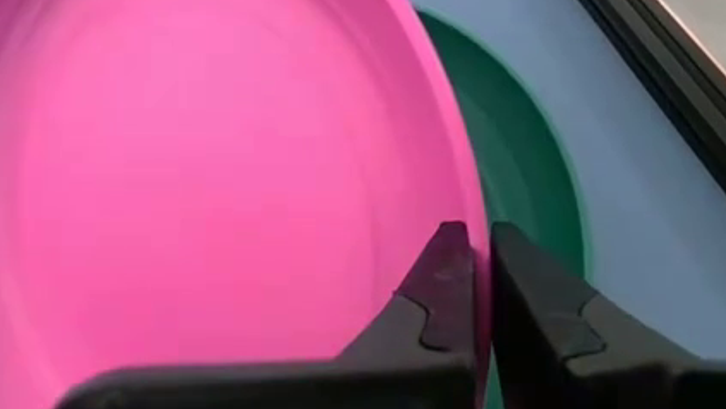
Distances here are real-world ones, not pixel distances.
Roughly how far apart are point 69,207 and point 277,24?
0.315 feet

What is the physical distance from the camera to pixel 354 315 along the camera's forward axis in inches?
5.93

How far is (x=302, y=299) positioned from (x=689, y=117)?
6.78 inches

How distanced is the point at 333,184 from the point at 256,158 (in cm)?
2.5

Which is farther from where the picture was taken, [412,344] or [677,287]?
[677,287]

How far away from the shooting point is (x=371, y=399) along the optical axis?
0.120ft

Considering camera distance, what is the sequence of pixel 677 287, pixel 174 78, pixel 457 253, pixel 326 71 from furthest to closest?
1. pixel 677 287
2. pixel 174 78
3. pixel 326 71
4. pixel 457 253

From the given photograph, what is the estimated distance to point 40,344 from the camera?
0.194 m

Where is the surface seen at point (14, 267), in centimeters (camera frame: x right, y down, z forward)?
(-11.5, 2.0, 19.9)

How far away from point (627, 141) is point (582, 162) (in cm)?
2.2

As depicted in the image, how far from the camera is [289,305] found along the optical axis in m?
0.158

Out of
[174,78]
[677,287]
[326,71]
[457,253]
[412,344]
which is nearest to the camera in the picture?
[412,344]

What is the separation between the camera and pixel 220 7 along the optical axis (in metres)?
0.156

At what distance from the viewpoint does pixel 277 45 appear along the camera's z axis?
0.490 ft

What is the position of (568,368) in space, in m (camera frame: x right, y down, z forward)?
(0.022, 0.017, 0.059)

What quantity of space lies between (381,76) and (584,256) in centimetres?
8.9

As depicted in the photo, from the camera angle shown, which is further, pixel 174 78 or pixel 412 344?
pixel 174 78

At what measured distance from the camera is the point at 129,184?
0.589 ft

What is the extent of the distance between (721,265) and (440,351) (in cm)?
18.2

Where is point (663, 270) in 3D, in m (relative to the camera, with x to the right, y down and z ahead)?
(0.111, 0.025, 0.199)

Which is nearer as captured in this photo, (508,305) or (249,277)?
(508,305)

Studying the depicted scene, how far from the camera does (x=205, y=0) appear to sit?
0.158 m

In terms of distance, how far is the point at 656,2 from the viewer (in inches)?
9.42
